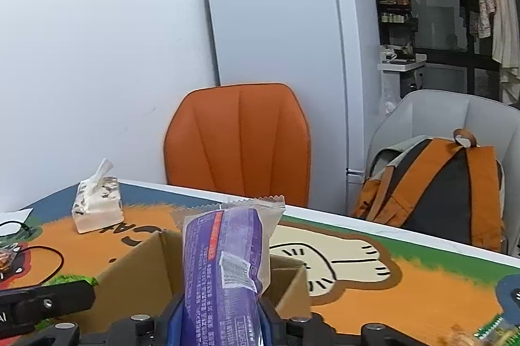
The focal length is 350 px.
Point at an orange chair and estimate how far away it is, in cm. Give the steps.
Position in the image: (241, 140)
Edge pixels: (168, 124), (311, 148)
Apparent size = sqrt((311 - 168)^2 + (148 - 124)^2) = 145 px
Actual size: about 46.0 cm
Distance = focal length * actual size / apparent size = 350 * 46.0 / 145 = 111.0 cm
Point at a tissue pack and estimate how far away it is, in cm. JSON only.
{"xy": [95, 203], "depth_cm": 57.8}
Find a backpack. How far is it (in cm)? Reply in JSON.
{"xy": [438, 187], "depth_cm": 63.5}
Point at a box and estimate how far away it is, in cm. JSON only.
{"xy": [135, 274], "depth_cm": 31.9}
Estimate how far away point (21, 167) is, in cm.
75.7
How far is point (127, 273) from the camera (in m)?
0.307
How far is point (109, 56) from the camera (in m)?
0.880
